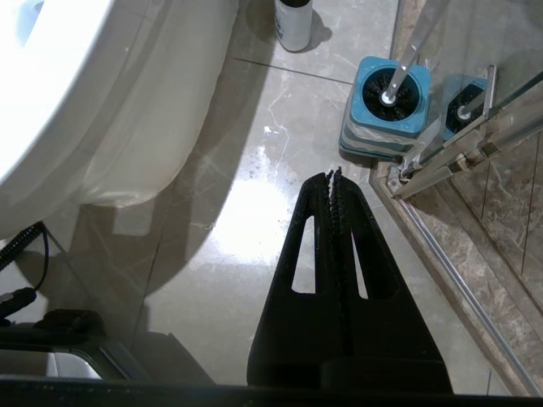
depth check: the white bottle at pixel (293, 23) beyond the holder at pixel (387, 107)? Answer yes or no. yes
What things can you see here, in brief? Gripper, white fixture, brush holder, bottle, glass panel, tiles
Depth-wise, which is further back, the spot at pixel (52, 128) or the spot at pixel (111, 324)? Between the spot at pixel (52, 128) and the spot at pixel (111, 324), the object deeper in the scene is the spot at pixel (111, 324).
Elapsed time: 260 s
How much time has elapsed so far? The elapsed time is 260 s.
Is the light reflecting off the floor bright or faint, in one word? Bright
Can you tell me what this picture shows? A black gripper points down over a shiny tiled bathroom floor, with a white curved fixture on the left and a blue brush holder beside a glass panel on the right.
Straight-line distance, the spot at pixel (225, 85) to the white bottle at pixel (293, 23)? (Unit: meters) From the spot at pixel (225, 85) to the white bottle at pixel (293, 23) it is 0.153 m.
